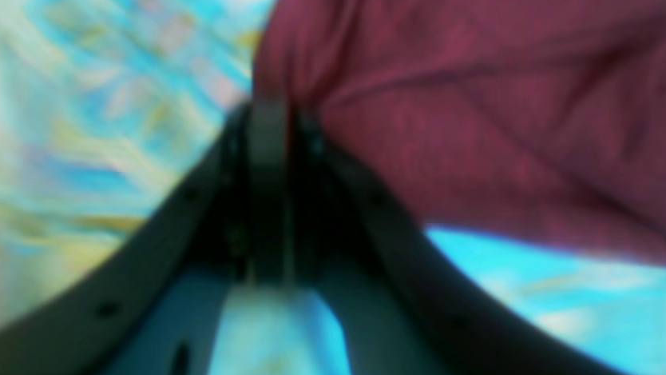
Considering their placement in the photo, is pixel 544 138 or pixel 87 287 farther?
pixel 544 138

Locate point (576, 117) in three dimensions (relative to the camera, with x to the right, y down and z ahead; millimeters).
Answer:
(61, -18, 118)

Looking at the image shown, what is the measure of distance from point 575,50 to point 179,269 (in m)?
0.11

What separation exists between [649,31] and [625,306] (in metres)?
0.08

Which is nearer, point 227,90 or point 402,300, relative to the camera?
point 402,300

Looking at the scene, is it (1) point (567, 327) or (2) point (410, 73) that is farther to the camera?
(1) point (567, 327)

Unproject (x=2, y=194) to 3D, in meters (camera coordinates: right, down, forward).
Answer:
(-0.093, 0.002, 0.113)

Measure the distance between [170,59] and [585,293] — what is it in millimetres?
134

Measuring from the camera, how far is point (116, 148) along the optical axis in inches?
4.53

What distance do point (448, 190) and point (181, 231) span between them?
71mm

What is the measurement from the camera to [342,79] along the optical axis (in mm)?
110

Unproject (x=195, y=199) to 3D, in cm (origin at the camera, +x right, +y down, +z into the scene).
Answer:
(-2.7, 0.2, 8.2)

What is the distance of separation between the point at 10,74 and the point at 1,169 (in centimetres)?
2.7

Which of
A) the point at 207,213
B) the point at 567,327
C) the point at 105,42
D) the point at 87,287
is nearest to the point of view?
the point at 87,287

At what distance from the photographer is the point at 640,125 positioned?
12.8cm

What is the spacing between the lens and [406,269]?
0.07 m

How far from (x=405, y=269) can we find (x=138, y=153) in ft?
0.27

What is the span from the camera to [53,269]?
0.12 m

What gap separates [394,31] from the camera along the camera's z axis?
0.11 metres

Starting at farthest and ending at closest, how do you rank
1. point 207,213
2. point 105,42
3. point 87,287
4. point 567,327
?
point 567,327, point 105,42, point 207,213, point 87,287

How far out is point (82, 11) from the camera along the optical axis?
4.29 inches

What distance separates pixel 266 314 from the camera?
0.12m

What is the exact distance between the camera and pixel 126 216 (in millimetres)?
118
